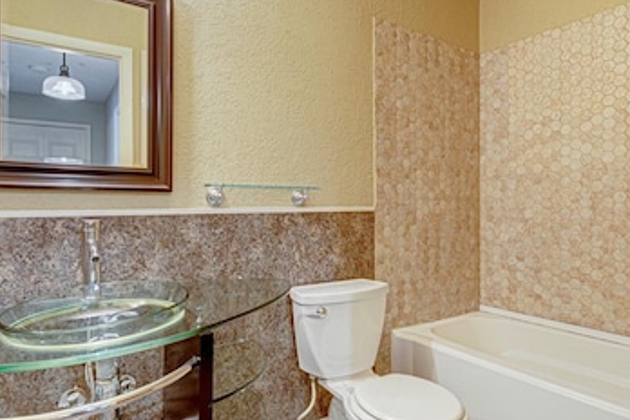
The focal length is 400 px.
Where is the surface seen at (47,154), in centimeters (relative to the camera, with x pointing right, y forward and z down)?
(-83, 126, -17)

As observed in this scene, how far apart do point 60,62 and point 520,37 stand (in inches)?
90.7

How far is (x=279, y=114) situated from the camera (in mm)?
1724

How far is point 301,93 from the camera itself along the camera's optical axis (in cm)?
178

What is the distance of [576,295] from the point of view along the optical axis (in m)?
2.07

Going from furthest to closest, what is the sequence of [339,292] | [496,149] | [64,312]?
[496,149], [339,292], [64,312]

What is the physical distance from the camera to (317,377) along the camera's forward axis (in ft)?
5.56

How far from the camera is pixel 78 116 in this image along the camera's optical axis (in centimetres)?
131

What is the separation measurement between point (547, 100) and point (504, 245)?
0.85 meters

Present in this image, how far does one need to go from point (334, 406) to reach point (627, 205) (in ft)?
5.42

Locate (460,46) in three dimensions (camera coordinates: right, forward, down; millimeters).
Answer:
(880, 2385, -988)

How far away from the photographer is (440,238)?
229 centimetres

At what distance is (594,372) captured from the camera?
1968 mm

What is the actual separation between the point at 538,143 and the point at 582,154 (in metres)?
0.23

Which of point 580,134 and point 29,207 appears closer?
point 29,207

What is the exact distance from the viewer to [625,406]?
4.43ft

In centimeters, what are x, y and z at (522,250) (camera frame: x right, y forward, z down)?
(119, 229, 23)

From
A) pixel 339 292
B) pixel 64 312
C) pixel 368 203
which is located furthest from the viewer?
pixel 368 203

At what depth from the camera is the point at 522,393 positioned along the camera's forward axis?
1596 mm

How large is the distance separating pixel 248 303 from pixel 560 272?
174cm

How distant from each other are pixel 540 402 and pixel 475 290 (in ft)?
3.17

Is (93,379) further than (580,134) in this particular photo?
No

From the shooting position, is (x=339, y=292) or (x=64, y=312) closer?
(x=64, y=312)
